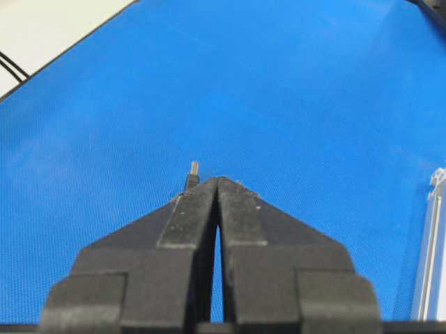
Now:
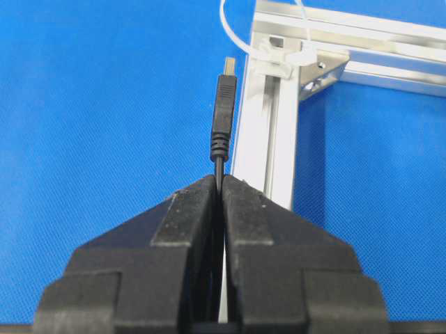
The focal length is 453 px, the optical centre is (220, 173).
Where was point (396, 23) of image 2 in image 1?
out of view
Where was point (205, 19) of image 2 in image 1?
[414, 152]
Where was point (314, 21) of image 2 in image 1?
out of view
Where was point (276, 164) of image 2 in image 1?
out of view
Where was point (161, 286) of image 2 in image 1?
on the gripper
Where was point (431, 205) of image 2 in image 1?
out of view
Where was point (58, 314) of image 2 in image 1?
on the gripper
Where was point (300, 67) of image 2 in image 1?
out of view
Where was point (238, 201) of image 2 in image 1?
on the gripper
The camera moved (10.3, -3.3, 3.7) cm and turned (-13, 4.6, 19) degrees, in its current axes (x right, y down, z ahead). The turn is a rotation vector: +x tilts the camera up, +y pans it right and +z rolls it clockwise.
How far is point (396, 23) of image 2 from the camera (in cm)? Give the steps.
In image 1: out of view, so can't triangulate
Estimated depth: about 25.8 cm
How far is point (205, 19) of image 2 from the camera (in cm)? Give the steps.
In image 1: (414, 152)
Lens distortion: small
With the camera's turn undone = (414, 152) rotated by (13, -4.6, -19) degrees = (347, -9)
Parallax in x = 347 - 205 = 142 px
Pixels from centre = 347 - 220 = 127 px
Depth = (focal length * move right - pixels from centre * move ahead) / parallax = (453 * 10.3 - 127 * 3.7) / 142 = (4665.9 - 469.9) / 142 = 4196 / 142 = 29.5 cm
